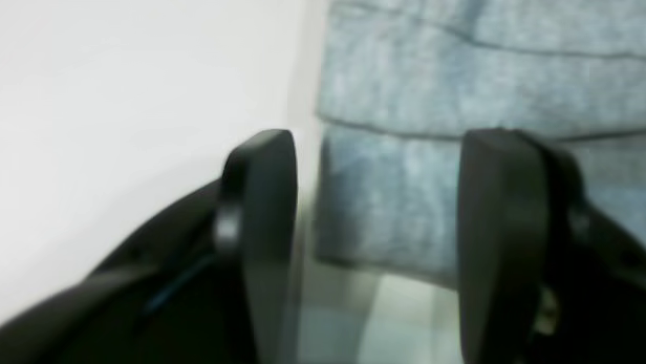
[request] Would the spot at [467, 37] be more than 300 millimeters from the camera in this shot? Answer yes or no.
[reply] No.
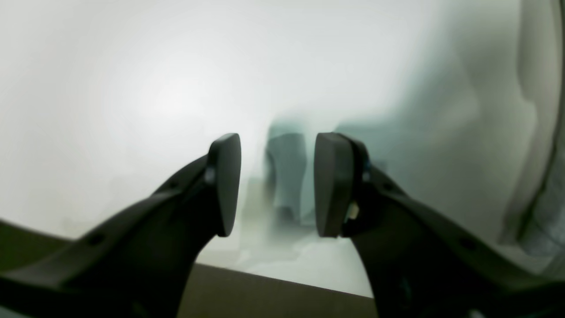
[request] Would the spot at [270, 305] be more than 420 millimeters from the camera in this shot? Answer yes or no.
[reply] No.
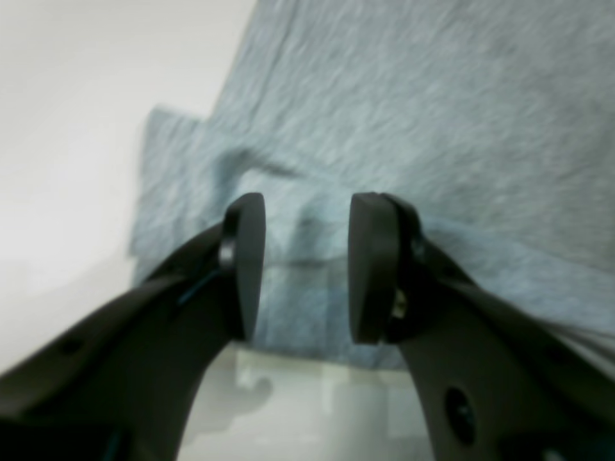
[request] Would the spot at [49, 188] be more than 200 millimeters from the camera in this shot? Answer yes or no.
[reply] No.
